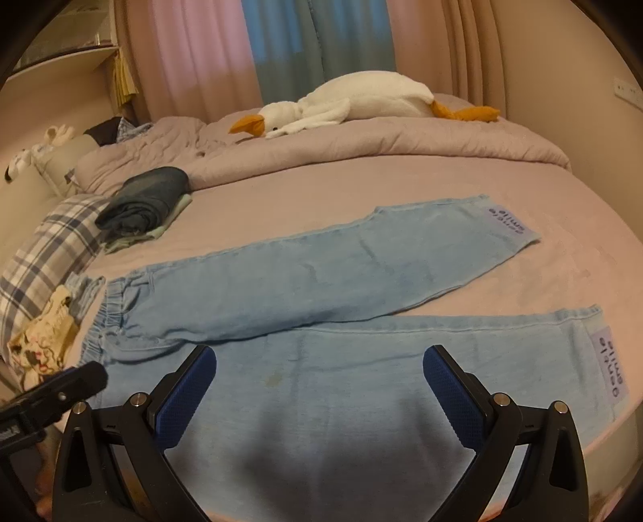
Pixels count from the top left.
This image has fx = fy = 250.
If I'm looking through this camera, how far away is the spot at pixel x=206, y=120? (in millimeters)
Roughly 1162 mm from the viewpoint.
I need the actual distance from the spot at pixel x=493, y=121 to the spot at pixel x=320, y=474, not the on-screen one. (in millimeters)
1008 mm or so.
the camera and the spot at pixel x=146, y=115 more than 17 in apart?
yes
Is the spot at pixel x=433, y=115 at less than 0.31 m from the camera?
no
